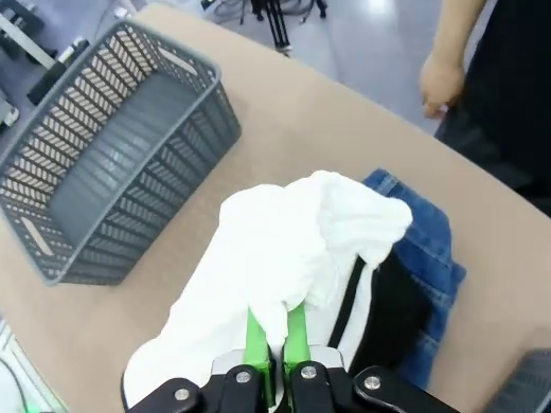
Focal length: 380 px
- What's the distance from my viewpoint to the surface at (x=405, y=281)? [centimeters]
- The surface at (x=405, y=281) is at a depth of 34.0 centimeters.
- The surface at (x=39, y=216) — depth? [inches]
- In this image, the depth of the surface at (x=39, y=216) is roughly 19.4 inches.
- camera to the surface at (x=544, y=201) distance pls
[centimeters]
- From the lens, the surface at (x=544, y=201) is about 54.1 centimeters away.
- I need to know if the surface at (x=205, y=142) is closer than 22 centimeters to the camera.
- No
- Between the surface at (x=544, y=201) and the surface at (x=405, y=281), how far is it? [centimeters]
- The vector from the surface at (x=405, y=281) to the surface at (x=544, y=201) has a length of 39.5 centimeters.
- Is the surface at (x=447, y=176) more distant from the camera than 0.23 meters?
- Yes
